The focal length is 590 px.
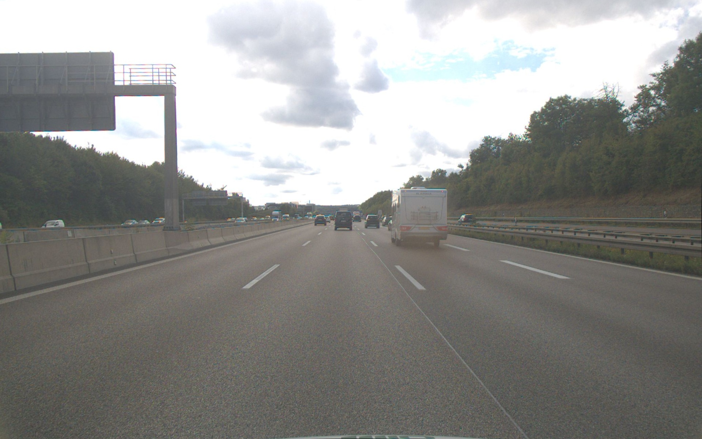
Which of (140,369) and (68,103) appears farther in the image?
(68,103)

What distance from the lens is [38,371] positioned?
574cm

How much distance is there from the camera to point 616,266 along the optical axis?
58.3 ft

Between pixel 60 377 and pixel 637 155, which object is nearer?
pixel 60 377

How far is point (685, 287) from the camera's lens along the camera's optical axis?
12.7 meters

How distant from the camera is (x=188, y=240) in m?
25.9

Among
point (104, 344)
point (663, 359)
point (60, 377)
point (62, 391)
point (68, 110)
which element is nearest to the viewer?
point (62, 391)

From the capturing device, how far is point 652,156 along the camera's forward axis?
57.1 m

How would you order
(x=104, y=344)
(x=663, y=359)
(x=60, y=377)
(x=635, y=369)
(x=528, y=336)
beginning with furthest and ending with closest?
(x=528, y=336), (x=104, y=344), (x=663, y=359), (x=635, y=369), (x=60, y=377)

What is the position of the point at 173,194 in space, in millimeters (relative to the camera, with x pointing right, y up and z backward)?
(-9544, 1042, -30747)

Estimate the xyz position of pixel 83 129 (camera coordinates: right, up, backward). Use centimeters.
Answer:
(-1471, 444, -3174)

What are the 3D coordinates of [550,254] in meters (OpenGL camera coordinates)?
(7.44, -1.42, -22.73)

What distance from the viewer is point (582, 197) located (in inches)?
2871

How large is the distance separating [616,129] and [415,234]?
62363 millimetres

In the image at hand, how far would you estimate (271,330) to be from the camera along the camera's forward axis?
7729 millimetres

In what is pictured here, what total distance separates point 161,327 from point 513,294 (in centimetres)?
681

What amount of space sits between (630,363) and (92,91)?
101ft

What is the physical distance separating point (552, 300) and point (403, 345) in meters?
4.77

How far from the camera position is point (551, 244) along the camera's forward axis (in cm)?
2754

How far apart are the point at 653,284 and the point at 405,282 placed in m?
5.57

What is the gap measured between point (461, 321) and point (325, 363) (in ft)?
10.1

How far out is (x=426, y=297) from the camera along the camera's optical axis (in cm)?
1104

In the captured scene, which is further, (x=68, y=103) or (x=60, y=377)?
(x=68, y=103)
